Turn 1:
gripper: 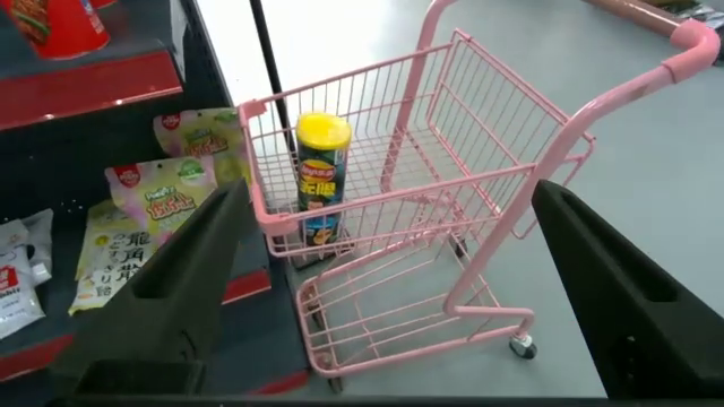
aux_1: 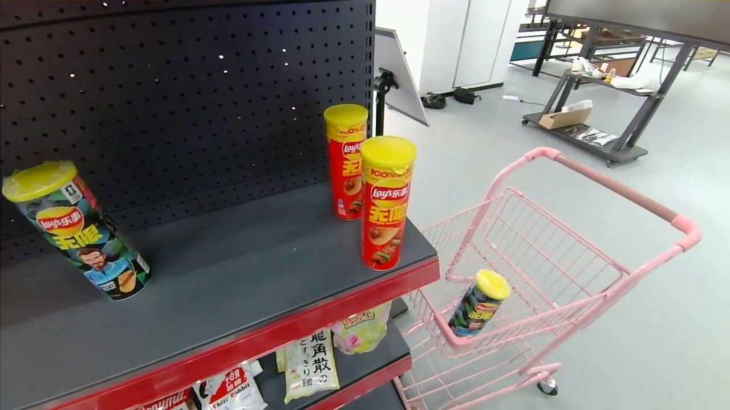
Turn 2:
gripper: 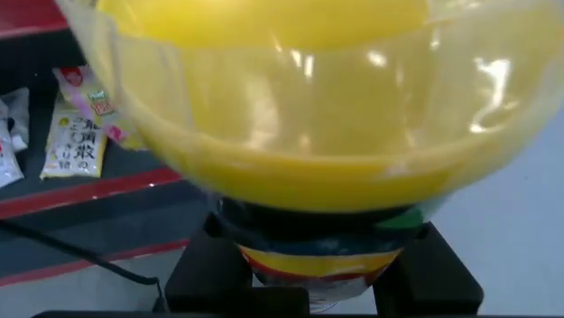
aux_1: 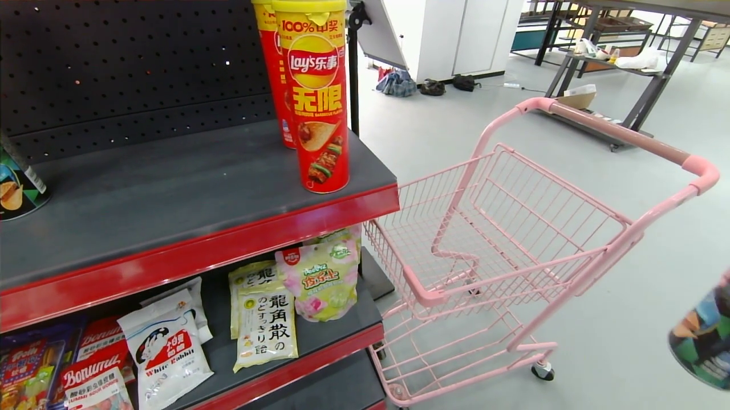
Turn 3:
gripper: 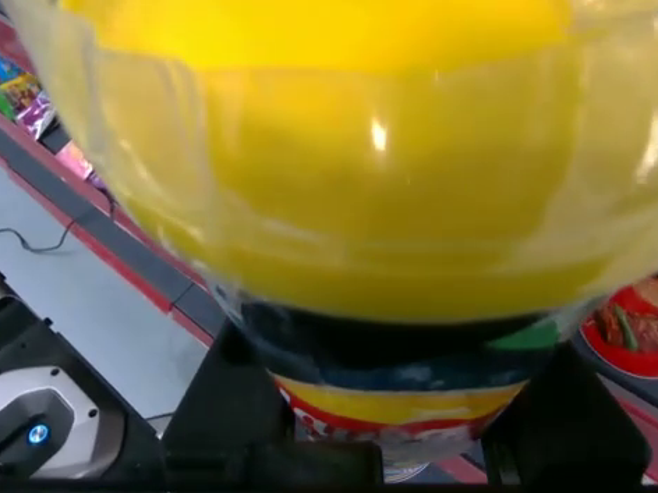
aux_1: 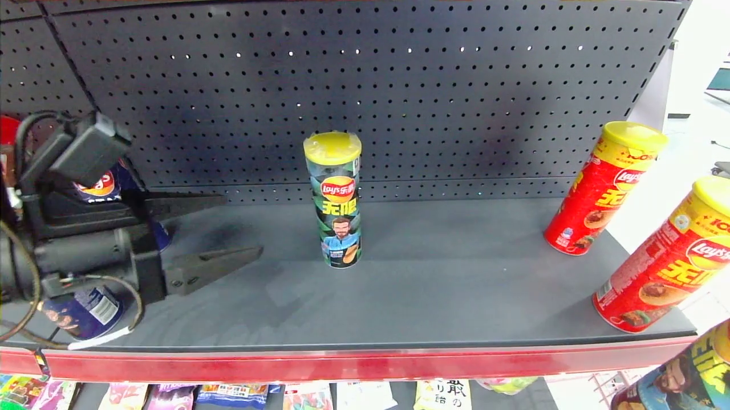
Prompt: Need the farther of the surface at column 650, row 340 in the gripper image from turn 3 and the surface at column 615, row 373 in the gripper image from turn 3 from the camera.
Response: surface at column 615, row 373 in the gripper image from turn 3

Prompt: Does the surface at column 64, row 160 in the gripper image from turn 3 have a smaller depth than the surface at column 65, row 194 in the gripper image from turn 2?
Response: no

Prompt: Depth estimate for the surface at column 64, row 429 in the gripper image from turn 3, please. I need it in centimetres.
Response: 39.8

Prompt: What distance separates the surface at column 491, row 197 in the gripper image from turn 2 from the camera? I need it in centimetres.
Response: 119.2

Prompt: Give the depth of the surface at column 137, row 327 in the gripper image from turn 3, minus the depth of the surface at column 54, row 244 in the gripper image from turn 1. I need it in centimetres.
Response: 51.2

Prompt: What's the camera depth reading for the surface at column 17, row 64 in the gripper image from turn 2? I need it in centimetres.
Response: 67.9

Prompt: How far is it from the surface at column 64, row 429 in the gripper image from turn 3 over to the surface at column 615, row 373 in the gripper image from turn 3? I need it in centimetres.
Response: 42.2

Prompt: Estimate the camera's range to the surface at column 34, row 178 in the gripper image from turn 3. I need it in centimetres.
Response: 142.6

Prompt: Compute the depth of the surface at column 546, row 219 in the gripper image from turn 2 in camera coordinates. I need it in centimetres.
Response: 115.0

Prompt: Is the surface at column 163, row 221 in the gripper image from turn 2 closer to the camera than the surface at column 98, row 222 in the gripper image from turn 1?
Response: no

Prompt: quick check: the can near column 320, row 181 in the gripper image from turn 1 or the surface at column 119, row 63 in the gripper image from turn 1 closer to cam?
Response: surface at column 119, row 63 in the gripper image from turn 1

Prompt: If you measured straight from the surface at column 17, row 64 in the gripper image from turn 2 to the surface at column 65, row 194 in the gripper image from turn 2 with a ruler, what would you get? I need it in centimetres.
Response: 32.2

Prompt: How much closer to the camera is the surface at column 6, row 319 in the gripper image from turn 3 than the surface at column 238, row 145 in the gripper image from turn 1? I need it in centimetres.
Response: 26.7

